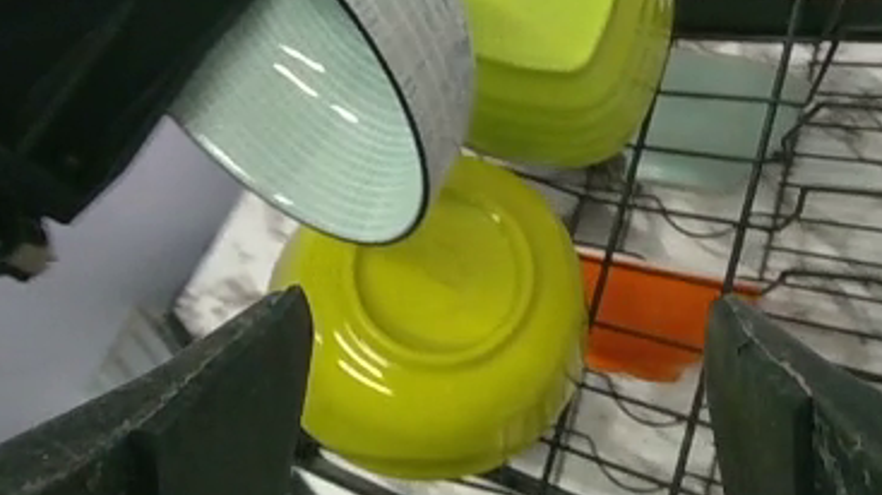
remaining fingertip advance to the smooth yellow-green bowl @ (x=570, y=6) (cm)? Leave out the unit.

16.8

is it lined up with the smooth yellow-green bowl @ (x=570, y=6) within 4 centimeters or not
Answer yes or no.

No.

